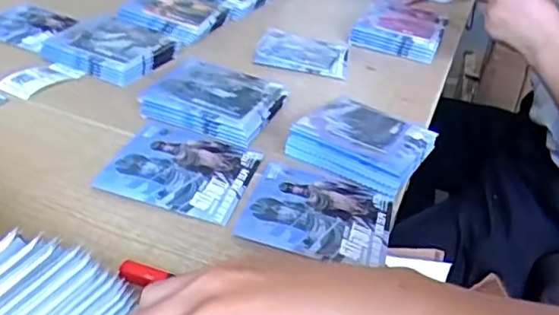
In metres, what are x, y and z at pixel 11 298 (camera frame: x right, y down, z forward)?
(-0.166, 0.087, 0.367)

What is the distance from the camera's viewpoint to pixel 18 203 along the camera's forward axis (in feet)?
1.776

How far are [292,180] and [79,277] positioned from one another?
0.884 feet

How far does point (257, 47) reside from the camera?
94.6 centimetres

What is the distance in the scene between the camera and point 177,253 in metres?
0.509

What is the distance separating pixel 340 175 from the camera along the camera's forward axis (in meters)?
0.628

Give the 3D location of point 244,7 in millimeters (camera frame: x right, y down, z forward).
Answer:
(-64, -278, 1103)

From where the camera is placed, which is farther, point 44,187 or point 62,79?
point 62,79

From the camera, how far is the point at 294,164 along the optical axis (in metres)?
0.640

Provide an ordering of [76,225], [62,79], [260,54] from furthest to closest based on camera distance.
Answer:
[260,54] > [62,79] > [76,225]

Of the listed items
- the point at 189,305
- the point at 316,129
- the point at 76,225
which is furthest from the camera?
the point at 316,129

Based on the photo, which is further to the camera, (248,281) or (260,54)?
(260,54)

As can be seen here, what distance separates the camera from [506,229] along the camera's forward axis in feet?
2.835

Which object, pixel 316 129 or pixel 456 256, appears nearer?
pixel 316 129

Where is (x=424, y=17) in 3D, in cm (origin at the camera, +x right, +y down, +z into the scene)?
(27.9, -27.0, 114.3)

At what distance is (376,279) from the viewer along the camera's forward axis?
11.33 inches

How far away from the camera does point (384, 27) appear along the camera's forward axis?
3.378 ft

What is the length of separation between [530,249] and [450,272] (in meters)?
0.127

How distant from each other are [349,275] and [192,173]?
33.5 centimetres

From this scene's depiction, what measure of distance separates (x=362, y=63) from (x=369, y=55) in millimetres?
23

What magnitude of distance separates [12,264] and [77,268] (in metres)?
0.043

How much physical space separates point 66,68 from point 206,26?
10.09 inches

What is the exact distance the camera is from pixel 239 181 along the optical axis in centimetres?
60.5
